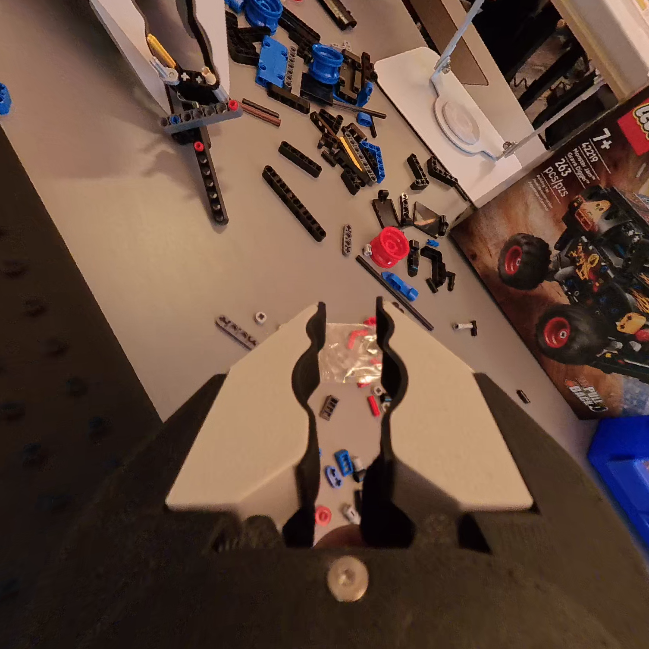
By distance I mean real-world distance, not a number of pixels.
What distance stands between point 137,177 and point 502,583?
0.281 meters

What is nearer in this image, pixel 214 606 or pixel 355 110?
pixel 214 606

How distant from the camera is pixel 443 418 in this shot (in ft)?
0.254

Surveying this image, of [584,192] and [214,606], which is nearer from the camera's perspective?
[214,606]

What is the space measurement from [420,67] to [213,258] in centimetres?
40.6

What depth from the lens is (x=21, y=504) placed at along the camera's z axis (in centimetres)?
15.1

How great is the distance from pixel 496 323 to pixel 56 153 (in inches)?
15.10

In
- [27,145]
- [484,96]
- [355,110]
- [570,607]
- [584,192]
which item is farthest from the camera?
[484,96]

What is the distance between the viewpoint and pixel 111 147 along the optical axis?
0.801ft

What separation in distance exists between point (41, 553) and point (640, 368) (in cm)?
43.5

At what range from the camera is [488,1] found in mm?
1804

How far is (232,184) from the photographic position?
10.83 inches

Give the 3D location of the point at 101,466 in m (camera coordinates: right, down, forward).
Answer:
(-0.102, 0.066, 0.166)

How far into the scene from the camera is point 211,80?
23.0 centimetres

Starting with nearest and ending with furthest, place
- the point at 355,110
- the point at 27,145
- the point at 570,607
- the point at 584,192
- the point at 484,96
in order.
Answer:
the point at 570,607
the point at 27,145
the point at 584,192
the point at 355,110
the point at 484,96

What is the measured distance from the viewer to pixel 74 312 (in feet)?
0.616

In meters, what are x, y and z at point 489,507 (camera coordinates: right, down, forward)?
(0.030, 0.033, 0.059)

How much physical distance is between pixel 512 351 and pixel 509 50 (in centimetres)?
208.4

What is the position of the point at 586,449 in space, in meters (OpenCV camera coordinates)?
(0.290, 0.139, 0.356)

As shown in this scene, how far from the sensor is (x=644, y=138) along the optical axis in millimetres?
226

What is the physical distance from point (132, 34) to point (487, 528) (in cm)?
30.7

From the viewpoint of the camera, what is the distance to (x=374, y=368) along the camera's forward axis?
10.57 inches

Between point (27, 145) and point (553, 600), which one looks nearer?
point (553, 600)
